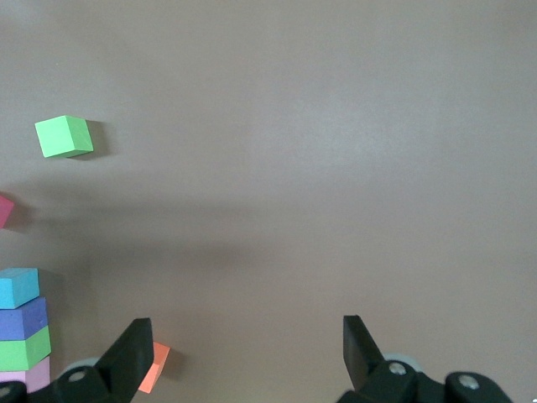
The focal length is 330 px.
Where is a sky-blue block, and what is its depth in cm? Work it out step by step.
Position in the image: (19, 283)
Opposite edges: (19, 268), (19, 306)
Size in the image = 306 − 268 = 38 px
Real size ≈ 7.5 cm
Distance = focal length × real size / size in the image = 330 × 7.5 / 38 = 65.1 cm
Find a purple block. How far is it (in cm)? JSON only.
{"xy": [21, 322], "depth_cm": 59.5}
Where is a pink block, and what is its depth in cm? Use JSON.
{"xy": [36, 378], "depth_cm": 63.6}
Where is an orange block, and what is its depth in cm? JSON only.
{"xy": [161, 350], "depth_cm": 65.0}
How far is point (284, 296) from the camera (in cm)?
63.5
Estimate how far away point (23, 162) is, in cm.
63.0
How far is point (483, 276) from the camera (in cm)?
61.0
